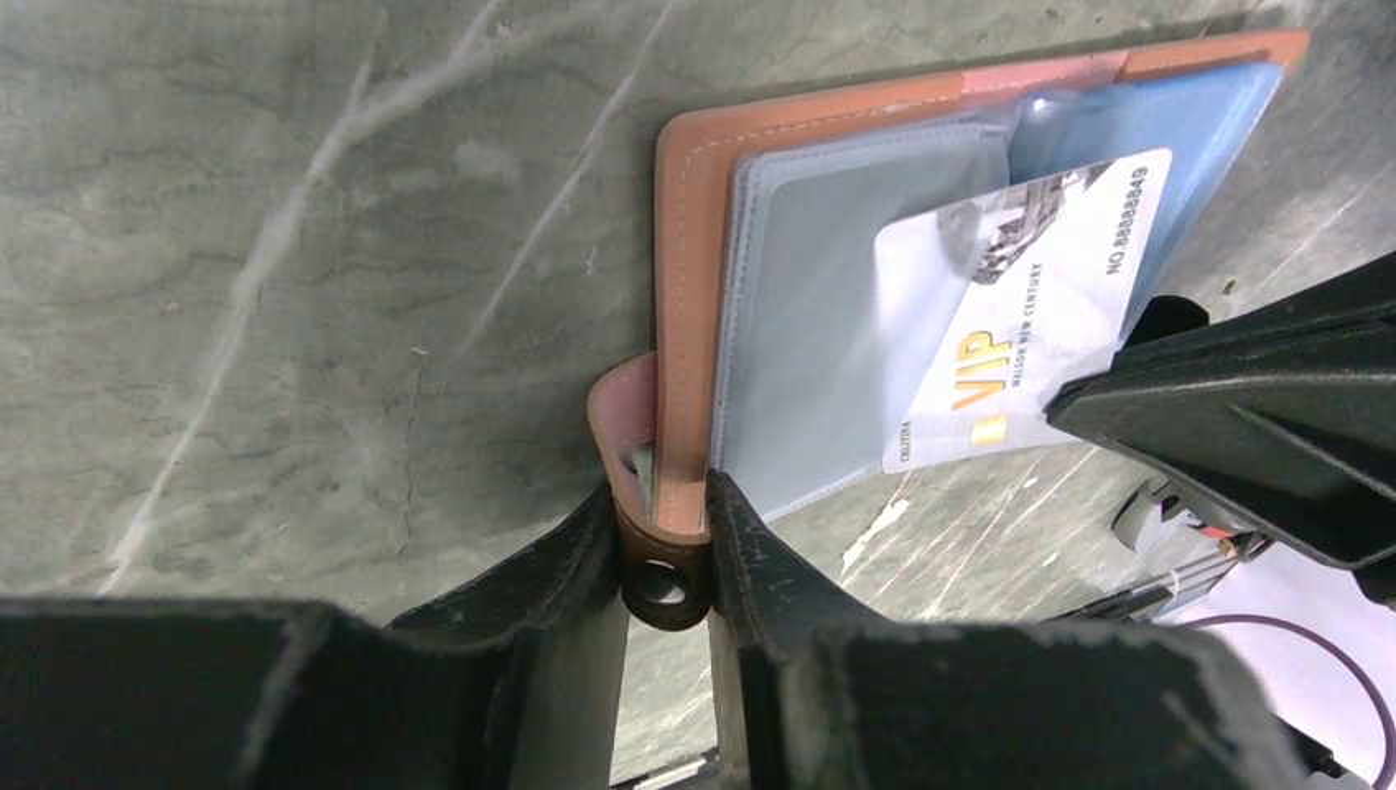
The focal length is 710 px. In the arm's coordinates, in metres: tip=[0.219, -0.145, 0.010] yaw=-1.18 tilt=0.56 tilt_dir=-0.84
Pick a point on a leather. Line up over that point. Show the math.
Leather: at (652, 399)
Where the gripper would land: (667, 482)
Error right in the image: about -0.003 m
Error up in the image: about 0.024 m
Image right, in the arm's axes = (cos(yaw), sin(yaw)) = (cos(-1.18), sin(-1.18)) = (0.381, -0.925)
Image up, in the arm's axes = (-sin(yaw), cos(yaw)) = (0.925, 0.381)
Move = error right * image right + error up * image up = -0.003 * (0.381, -0.925) + 0.024 * (0.925, 0.381) = (0.021, 0.012) m
Target = tip + move = (0.219, -0.145) + (0.021, 0.012) = (0.240, -0.133) m
Length of the move = sqrt(0.021^2 + 0.012^2) = 0.024 m
Already lined up (within 0.02 m)? 0.024 >= 0.02, so no
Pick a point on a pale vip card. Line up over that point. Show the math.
Pale vip card: at (1054, 234)
Where the gripper would land: (667, 482)
Error right in the image: about 0.078 m
Error up in the image: about 0.046 m
Image right, in the arm's axes = (cos(yaw), sin(yaw)) = (cos(-1.18), sin(-1.18)) = (0.381, -0.925)
Image up, in the arm's axes = (-sin(yaw), cos(yaw)) = (0.925, 0.381)
Move = error right * image right + error up * image up = 0.078 * (0.381, -0.925) + 0.046 * (0.925, 0.381) = (0.072, -0.055) m
Target = tip + move = (0.219, -0.145) + (0.072, -0.055) = (0.291, -0.200) m
Length of the move = sqrt(0.072^2 + (-0.055)^2) = 0.091 m
Already lined up (within 0.02 m)? 0.091 >= 0.02, so no
